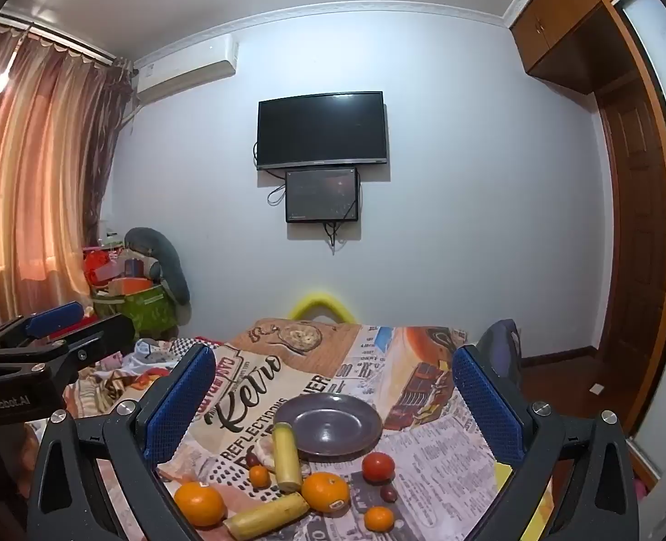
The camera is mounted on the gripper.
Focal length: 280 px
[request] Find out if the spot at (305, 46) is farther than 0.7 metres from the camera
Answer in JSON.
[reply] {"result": true}
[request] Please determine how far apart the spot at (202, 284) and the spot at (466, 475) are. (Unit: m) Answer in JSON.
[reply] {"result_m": 1.75}
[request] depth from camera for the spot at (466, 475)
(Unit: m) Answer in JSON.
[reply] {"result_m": 0.31}
